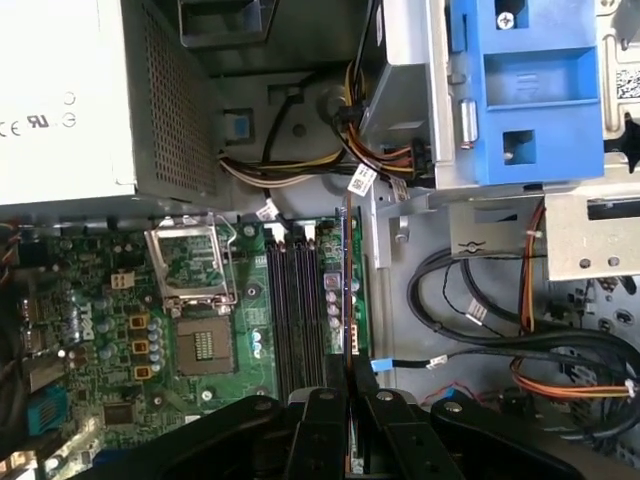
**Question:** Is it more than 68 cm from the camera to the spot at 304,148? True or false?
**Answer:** false

